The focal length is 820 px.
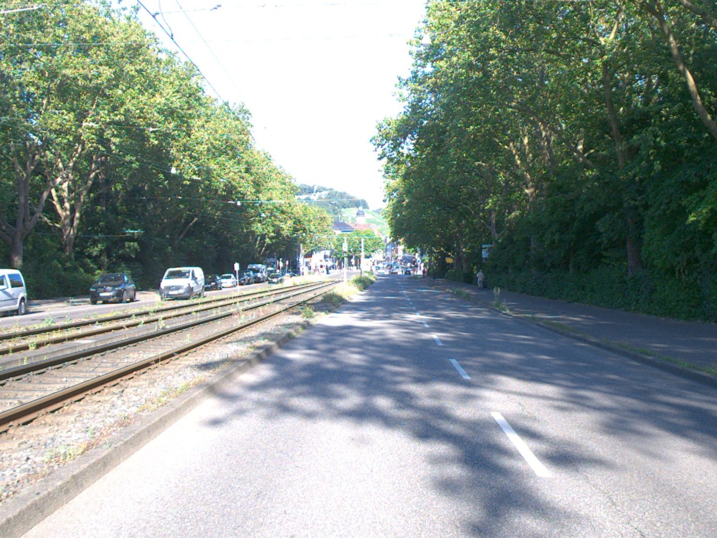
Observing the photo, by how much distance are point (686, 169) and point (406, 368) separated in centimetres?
1288

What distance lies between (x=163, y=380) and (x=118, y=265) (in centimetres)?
6117

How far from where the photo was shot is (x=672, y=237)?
23.7 metres

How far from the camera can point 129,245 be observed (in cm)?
6609

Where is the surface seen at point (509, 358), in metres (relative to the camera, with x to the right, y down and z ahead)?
(2.92, 1.65, 15.69)

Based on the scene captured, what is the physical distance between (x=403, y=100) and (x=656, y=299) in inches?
1074

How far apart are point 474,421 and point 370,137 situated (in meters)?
45.2

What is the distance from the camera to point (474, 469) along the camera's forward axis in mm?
6558

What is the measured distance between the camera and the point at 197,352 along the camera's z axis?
15.8 metres

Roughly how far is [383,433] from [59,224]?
59.0m

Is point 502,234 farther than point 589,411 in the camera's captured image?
Yes

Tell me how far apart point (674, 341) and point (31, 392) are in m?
13.1

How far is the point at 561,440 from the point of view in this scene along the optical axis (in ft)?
25.1

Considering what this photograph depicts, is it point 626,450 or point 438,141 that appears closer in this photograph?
point 626,450

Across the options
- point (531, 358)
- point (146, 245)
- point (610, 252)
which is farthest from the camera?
point (146, 245)

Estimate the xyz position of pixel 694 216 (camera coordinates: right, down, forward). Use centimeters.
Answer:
(907, -136, 2164)

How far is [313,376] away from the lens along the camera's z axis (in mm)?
12605

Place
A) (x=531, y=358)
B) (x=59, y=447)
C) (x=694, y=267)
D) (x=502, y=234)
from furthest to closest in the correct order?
(x=502, y=234), (x=694, y=267), (x=531, y=358), (x=59, y=447)

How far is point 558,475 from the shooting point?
6373 mm

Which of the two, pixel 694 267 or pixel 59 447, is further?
pixel 694 267

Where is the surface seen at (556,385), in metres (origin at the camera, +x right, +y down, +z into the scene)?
(2.88, 1.62, 11.75)

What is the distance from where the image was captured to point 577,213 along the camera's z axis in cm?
3525

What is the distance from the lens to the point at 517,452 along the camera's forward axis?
7.11 meters
